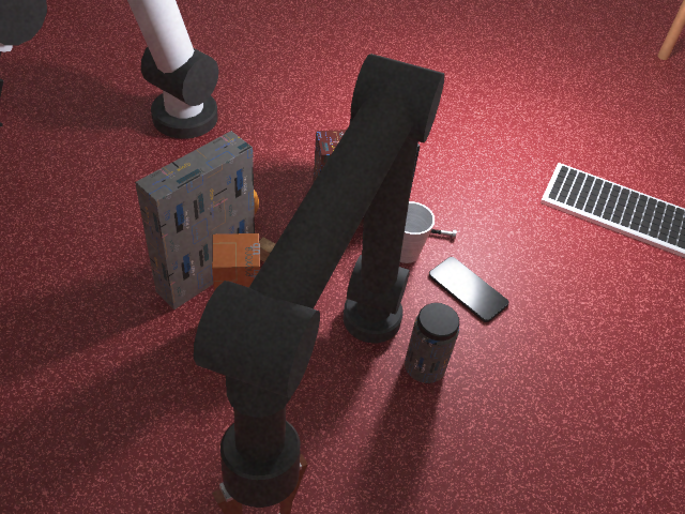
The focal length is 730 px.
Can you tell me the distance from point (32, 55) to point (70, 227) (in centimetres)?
57.5

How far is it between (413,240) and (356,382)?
283 millimetres

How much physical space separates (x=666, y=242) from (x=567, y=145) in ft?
1.070

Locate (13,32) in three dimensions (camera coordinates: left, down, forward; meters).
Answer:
(0.489, -0.333, 1.084)

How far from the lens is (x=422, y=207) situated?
135.2 centimetres

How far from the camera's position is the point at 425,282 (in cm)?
135.5

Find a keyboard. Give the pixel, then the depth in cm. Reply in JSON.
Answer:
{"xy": [617, 208], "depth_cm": 149.9}

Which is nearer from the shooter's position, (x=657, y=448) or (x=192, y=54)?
(x=657, y=448)

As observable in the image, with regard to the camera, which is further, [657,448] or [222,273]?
[657,448]

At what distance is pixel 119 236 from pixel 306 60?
68.5 cm

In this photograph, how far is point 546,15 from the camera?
2000 millimetres

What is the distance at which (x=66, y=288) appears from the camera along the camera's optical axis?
1283 mm

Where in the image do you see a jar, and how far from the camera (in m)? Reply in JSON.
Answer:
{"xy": [431, 343], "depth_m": 1.122}

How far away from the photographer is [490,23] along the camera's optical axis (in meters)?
1.954

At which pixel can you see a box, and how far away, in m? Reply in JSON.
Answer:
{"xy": [195, 213], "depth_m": 1.153}

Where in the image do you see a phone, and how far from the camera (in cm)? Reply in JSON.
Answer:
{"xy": [469, 289], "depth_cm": 134.1}

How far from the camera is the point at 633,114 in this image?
174.0 centimetres

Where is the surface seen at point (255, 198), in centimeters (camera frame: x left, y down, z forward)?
(16.5, -11.1, 138.5)

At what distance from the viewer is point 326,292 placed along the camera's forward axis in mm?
1321

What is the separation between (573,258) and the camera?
1422 millimetres

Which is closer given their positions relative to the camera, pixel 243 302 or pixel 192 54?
pixel 243 302
